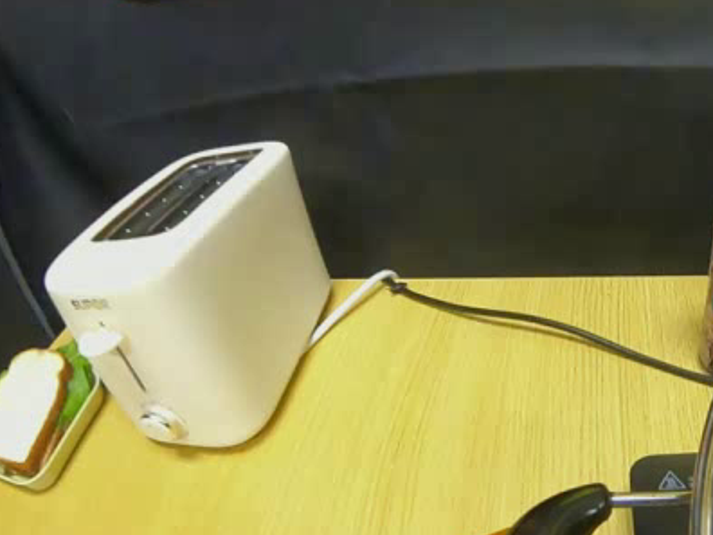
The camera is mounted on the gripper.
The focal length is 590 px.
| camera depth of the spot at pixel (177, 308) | 34.7 centimeters. |
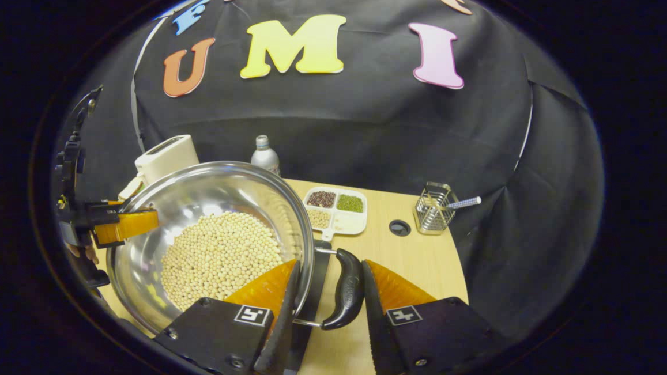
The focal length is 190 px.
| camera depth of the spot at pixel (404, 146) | 55.6 centimeters. |
